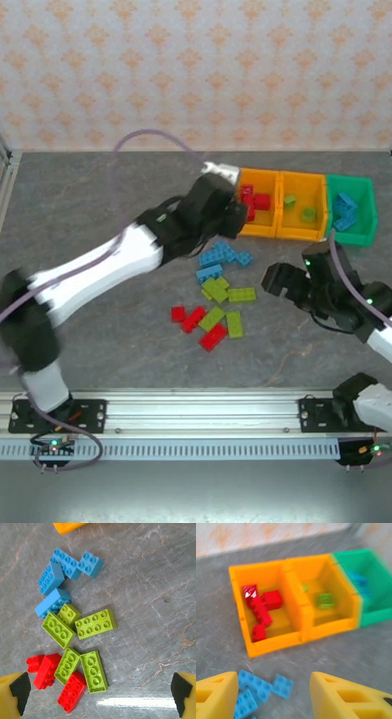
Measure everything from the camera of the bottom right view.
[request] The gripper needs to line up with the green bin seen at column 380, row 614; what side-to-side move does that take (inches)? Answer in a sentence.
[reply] The left/right displacement of the green bin seen at column 380, row 614 relative to the tool tip is 9.3 in right.
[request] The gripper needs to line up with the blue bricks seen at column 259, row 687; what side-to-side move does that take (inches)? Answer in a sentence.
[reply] The left/right displacement of the blue bricks seen at column 259, row 687 relative to the tool tip is 1.0 in left.
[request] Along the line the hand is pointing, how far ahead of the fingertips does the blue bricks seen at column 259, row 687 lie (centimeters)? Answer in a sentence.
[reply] Only counting the approach direction, the blue bricks seen at column 259, row 687 is forward of the fingertip plane by 13.7 cm.
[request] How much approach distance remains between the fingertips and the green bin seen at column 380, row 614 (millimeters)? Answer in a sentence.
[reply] To be level with the green bin seen at column 380, row 614, the gripper must still advance 270 mm.
